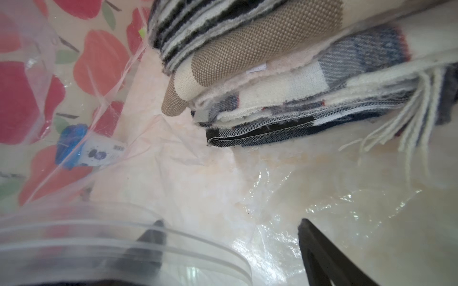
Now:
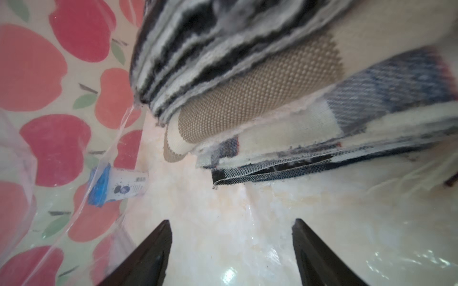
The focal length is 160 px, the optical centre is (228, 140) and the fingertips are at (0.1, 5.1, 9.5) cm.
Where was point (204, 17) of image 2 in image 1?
out of view
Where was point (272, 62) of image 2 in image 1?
[291, 3]
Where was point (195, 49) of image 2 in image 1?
out of view
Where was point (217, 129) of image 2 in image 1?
[231, 66]
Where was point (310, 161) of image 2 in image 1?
[297, 121]
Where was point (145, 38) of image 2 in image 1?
out of view
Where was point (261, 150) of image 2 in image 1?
[261, 102]
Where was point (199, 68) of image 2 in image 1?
[230, 0]
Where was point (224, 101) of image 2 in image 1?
[243, 38]
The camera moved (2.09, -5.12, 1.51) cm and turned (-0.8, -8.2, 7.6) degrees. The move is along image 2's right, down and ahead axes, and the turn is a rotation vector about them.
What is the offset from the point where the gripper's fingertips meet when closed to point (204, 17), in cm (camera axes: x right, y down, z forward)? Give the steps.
Same point in image 1: out of view, so can't triangulate
Estimated depth ≈ 7.3 cm
Right of the camera ≈ -1.1 cm
Down from the camera ≈ -5.2 cm
From the fingertips = (right, down, depth) - fingertips = (-1.1, -5.2, 7.3) - (0.1, 5.1, 9.5) = (-1.2, -10.3, -2.2) cm
Would the fingertips close on that exact spot? no
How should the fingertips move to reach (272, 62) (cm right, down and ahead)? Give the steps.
Same point in image 1: (291, 3)
Lens distortion: small, but non-square pixels can throw off triangulation
Estimated depth ≈ 7.8 cm
Right of the camera ≈ 2.1 cm
Down from the camera ≈ -3.5 cm
From the fingertips = (right, down, depth) - fingertips = (2.1, -3.5, 7.8) - (0.1, 5.1, 9.5) = (2.0, -8.6, -1.7) cm
Would the fingertips close on that exact spot? no
